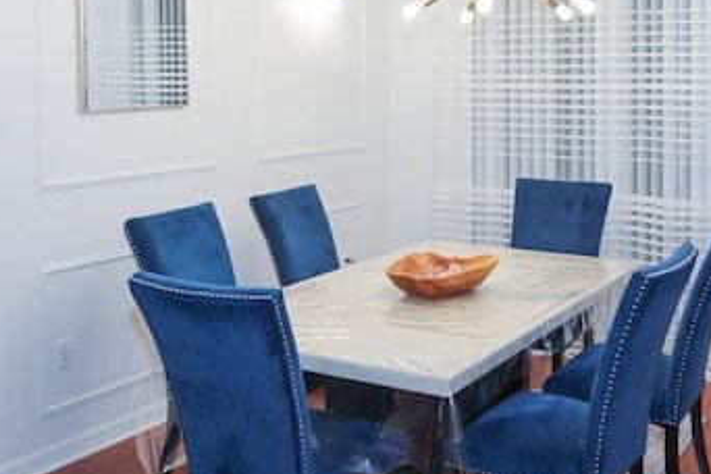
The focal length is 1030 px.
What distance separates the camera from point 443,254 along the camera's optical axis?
12.8 ft

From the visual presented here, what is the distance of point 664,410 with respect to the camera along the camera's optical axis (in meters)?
3.20

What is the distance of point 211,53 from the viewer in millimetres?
4426

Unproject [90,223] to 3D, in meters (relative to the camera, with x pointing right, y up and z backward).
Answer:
(-0.99, 0.05, -3.94)

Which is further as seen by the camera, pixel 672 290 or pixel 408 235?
pixel 408 235

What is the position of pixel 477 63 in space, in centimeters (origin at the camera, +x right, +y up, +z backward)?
(64, 91, -533)

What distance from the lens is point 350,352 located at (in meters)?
2.73

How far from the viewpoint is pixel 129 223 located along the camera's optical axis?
3.43 meters

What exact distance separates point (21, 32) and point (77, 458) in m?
1.58

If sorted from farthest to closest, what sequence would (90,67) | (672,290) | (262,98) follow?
(262,98) → (90,67) → (672,290)

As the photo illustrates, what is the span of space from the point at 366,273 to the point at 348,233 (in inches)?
67.7

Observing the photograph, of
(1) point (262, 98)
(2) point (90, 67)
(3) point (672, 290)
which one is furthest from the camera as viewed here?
(1) point (262, 98)

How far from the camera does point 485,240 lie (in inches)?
215

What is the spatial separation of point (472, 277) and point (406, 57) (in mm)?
2514

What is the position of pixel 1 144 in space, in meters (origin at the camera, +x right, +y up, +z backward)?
(-1.20, 0.32, -3.58)

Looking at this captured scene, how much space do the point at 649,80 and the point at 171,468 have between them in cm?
287

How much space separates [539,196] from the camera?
4480 millimetres

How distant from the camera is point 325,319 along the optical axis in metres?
3.07

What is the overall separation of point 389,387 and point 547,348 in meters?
1.13

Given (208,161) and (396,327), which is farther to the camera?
(208,161)

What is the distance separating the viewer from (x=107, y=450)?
407cm

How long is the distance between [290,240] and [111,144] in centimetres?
78

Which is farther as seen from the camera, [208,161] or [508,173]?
[508,173]
